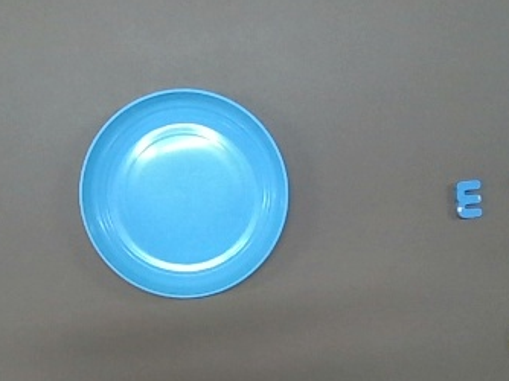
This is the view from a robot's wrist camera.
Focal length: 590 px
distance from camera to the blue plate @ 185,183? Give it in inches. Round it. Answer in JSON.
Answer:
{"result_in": 23}
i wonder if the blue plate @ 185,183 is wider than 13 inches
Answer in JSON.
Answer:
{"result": false}
